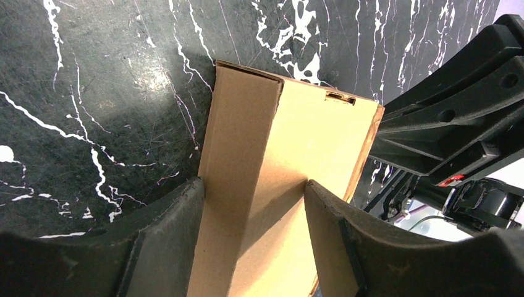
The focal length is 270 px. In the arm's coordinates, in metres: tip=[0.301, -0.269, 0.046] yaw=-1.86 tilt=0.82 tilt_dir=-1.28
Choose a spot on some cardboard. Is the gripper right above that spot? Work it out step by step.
Cardboard: at (290, 133)
Going straight down, the gripper lands at: (252, 182)
Error right in the image ~ 0.002 m
Error up in the image ~ 0.037 m
Image right, in the arm's axes = (cos(yaw), sin(yaw)) = (cos(-1.86), sin(-1.86)) = (-0.285, -0.958)
Image up, in the arm's axes = (-sin(yaw), cos(yaw)) = (0.958, -0.285)
Move = error right * image right + error up * image up = 0.002 * (-0.285, -0.958) + 0.037 * (0.958, -0.285) = (0.035, -0.012) m
Target = tip + move = (0.301, -0.269) + (0.035, -0.012) = (0.336, -0.281) m
Length of the move = sqrt(0.035**2 + (-0.012)**2) = 0.037 m
Lined up (within 0.02 m)? 0.037 >= 0.02, so no
